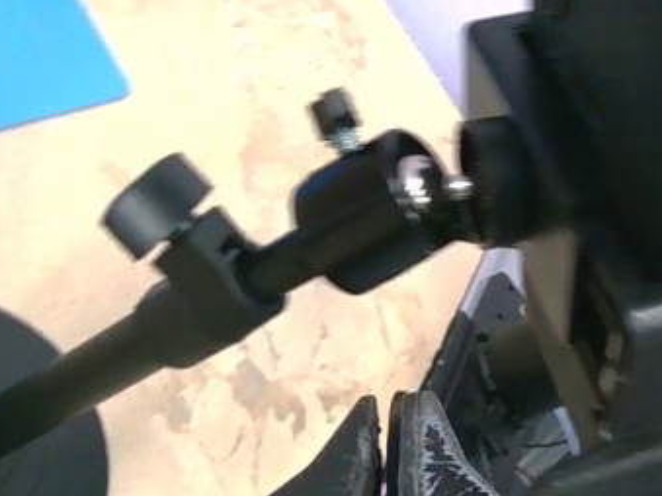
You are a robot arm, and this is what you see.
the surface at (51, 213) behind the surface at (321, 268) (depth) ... 18cm
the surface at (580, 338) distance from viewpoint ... 15cm
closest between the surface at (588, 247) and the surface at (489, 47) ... The surface at (588, 247)
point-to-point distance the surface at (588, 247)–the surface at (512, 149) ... 3cm
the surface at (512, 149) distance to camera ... 16cm
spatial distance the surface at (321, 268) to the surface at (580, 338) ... 6cm
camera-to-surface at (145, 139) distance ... 42cm
